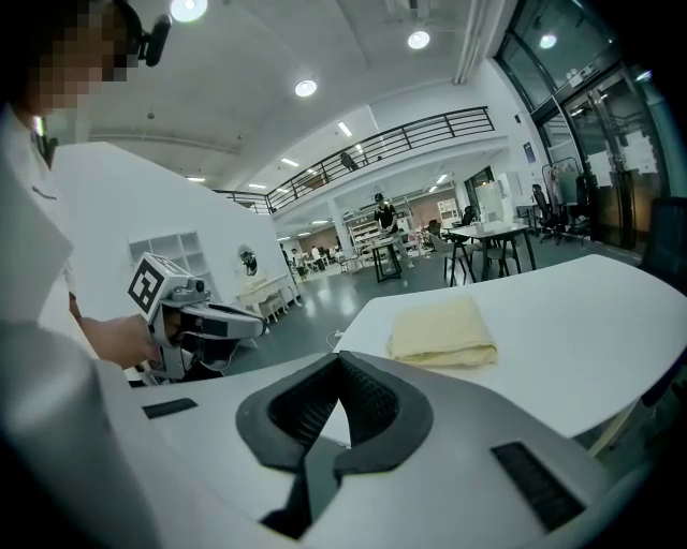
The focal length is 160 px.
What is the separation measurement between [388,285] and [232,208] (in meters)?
3.377

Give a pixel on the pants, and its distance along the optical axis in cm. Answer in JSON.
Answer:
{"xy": [442, 329], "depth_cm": 37.7}

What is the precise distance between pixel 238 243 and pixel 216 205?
0.823m

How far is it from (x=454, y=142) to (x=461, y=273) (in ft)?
11.740

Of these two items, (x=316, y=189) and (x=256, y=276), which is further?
(x=316, y=189)

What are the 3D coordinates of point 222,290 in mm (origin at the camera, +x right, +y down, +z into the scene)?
(-1871, 295, 2233)

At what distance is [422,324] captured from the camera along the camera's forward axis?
1.412 ft

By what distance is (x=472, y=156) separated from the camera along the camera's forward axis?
323.4 cm

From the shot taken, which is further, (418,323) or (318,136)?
(318,136)

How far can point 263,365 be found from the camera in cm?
167.3

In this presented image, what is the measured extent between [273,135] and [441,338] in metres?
7.129

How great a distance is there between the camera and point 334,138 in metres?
5.923

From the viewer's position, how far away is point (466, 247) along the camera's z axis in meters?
1.974

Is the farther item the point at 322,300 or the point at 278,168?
the point at 278,168

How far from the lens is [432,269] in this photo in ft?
9.904

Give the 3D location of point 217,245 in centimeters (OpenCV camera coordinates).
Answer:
(-204.4, -43.8, 229.2)

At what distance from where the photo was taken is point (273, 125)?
13.769 ft

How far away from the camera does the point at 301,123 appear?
13.899 feet
